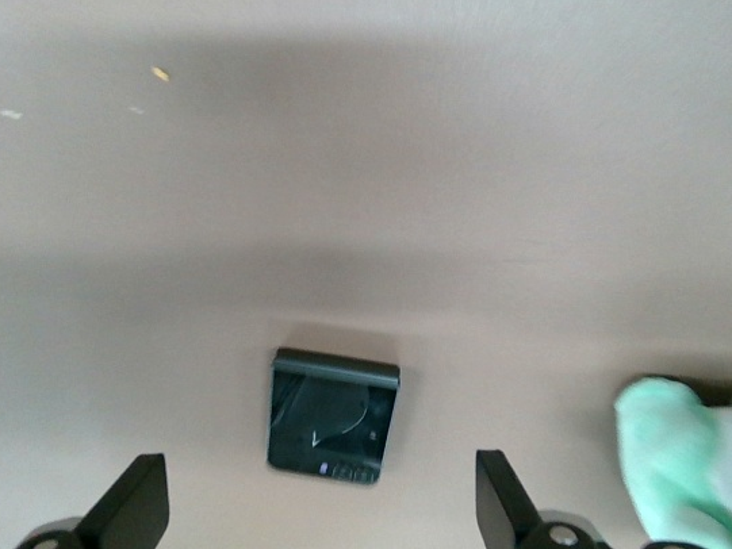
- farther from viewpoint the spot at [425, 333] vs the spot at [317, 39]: the spot at [425, 333]
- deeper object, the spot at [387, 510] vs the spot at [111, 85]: the spot at [387, 510]
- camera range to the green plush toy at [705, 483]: 22.8 centimetres
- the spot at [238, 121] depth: 25.0 centimetres
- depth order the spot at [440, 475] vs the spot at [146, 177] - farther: the spot at [440, 475]
